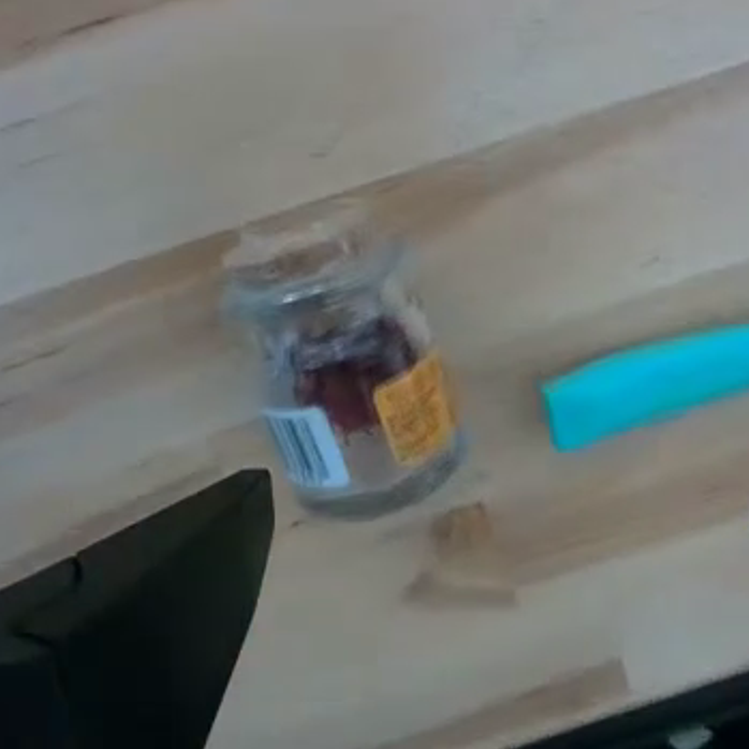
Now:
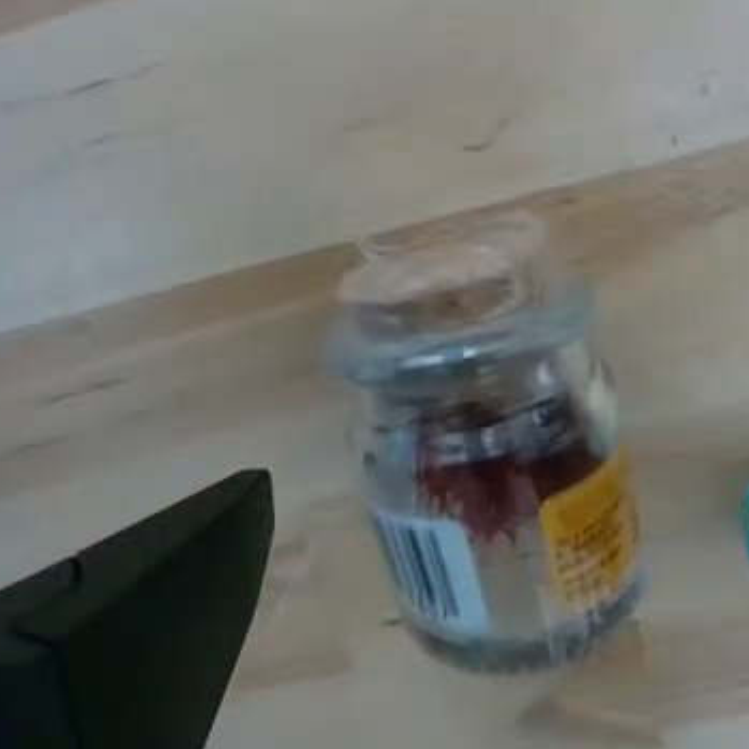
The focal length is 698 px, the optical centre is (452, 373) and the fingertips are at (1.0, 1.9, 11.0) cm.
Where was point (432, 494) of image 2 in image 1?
[301, 392]
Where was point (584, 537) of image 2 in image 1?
[409, 414]
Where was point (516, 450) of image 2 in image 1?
[355, 355]
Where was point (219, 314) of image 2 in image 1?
[136, 290]
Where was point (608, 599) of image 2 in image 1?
[434, 458]
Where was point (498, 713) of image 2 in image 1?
[389, 592]
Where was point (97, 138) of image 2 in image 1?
[29, 161]
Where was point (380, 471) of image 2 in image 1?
[265, 384]
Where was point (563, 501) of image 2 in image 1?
[389, 387]
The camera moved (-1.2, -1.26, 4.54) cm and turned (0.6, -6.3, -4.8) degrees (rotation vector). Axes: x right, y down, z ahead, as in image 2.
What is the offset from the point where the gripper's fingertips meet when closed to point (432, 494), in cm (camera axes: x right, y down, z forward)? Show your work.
Match in image 1: (301, 392)
Lens distortion: small
Without the rotation = (301, 392) rotated by (-0.6, 6.3, 4.8) degrees = (378, 390)
Parallax in y = 390 − 494 = -104 px
Pixels from centre = 390 − 373 = 17 px
Depth = (focal length × move down − pixels from centre × move ahead) ÷ parallax = (698 × (-1.26) − 17 × 4.54) ÷ (-104) = (-879.48 − 77.18) ÷ (-104) = -956.66 ÷ (-104) = 9.2 cm
Right of the camera = (x − centre x) × depth ÷ focal length = (432 − 452) × 9.2 ÷ 698 = -0.3 cm
Down from the camera = (y − centre y) × depth ÷ focal length = (494 − 373) × 9.2 ÷ 698 = 1.6 cm
Offset = (right, down, depth) − fingertips = (-0.3, 1.6, 9.2) − (1.0, 1.9, 11.0) = (-1.3, -0.3, -1.8) cm
If I closed now, would that point be between the fingertips? yes
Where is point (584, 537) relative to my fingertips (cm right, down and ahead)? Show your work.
Match in image 1: (409, 414)
Lens distortion: small
Without the rotation = (409, 414) rotated by (-0.6, 6.3, 4.8) degrees = (482, 421)
Parallax in y = 421 − 537 = -116 px
Pixels from centre = 421 − 373 = 48 px
Depth = (focal length × move down − pixels from centre × move ahead) ÷ parallax = (698 × (-1.26) − 48 × 4.54) ÷ (-116) = (-879.48 − 217.92) ÷ (-116) = -1097.4 ÷ (-116) = 9.5 cm
Right of the camera = (x − centre x) × depth ÷ focal length = (584 − 452) × 9.5 ÷ 698 = 1.8 cm
Down from the camera = (y − centre y) × depth ÷ focal length = (537 − 373) × 9.5 ÷ 698 = 2.2 cm
Offset = (right, down, depth) − fingertips = (1.8, 2.2, 9.5) − (1.0, 1.9, 11.0) = (0.8, 0.3, -1.5) cm
If I closed now, would that point be between the fingertips? yes
